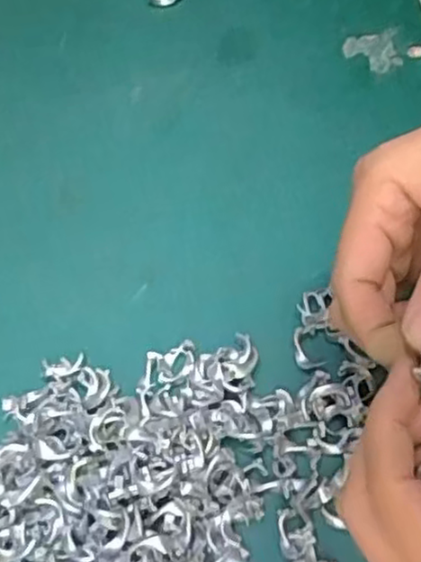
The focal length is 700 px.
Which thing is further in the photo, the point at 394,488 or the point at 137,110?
the point at 137,110

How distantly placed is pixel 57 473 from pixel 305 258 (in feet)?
0.46

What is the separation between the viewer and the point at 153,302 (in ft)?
1.08

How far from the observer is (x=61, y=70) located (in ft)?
1.33

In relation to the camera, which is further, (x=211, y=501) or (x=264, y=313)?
(x=264, y=313)

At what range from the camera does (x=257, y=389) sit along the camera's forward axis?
0.30m

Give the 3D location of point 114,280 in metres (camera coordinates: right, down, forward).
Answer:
(-0.044, -0.001, 0.339)

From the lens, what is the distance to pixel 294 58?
38.5 centimetres

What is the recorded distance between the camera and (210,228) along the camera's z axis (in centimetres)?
34.3

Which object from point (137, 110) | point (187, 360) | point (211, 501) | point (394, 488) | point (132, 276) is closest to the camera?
point (394, 488)

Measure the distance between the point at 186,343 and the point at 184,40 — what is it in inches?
7.45

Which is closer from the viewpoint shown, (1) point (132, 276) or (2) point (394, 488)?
(2) point (394, 488)

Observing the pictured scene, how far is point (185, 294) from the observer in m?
0.33

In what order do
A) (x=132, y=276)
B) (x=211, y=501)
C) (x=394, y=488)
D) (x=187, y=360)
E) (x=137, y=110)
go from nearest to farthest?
(x=394, y=488), (x=211, y=501), (x=187, y=360), (x=132, y=276), (x=137, y=110)

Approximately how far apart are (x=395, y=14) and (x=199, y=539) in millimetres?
299

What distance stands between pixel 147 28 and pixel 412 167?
248 mm

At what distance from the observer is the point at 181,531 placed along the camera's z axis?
10.68 inches

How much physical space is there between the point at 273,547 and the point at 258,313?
0.322 ft

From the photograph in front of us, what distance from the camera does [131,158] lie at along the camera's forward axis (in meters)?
0.37

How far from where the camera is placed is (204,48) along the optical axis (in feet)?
1.30

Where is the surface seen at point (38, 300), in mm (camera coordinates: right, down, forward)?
(-80, 9, 341)

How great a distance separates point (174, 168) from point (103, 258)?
59 millimetres

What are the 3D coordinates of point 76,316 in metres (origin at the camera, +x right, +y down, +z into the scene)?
(-0.061, 0.016, 0.333)
